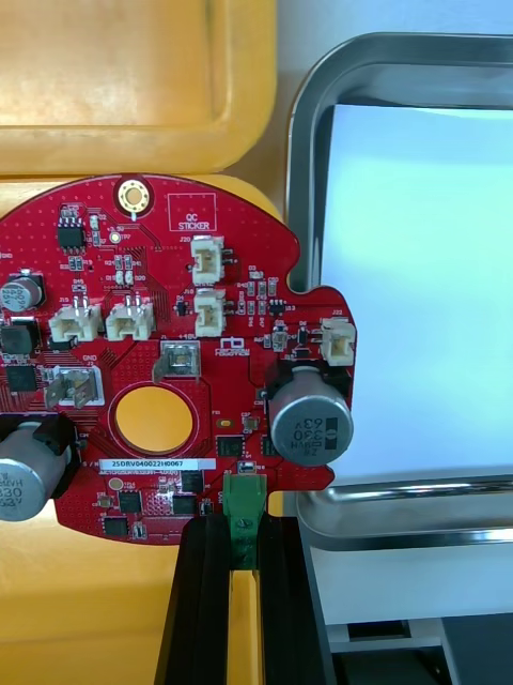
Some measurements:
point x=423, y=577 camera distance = 11 in
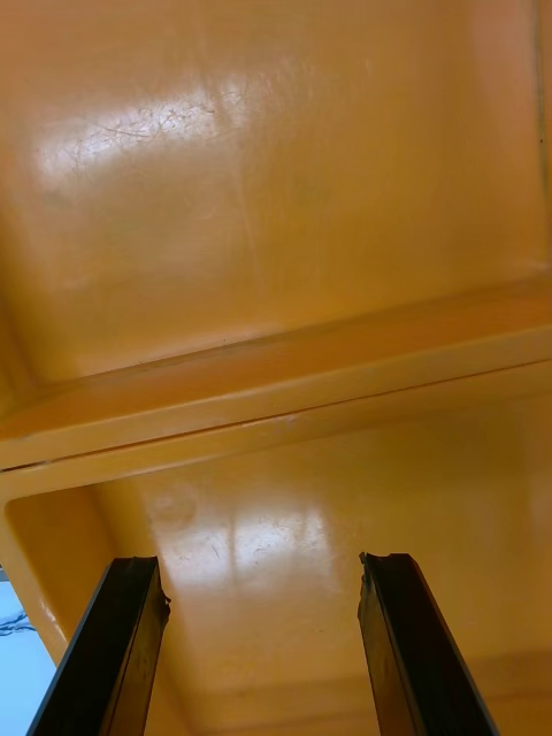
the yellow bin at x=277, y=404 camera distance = 8 in
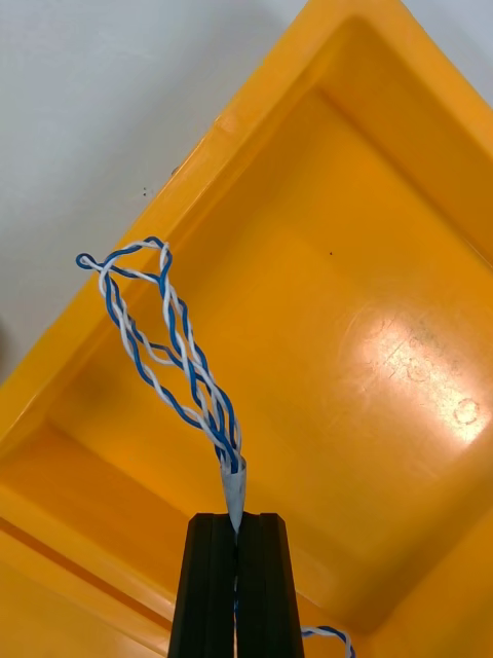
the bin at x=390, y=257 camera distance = 10 in
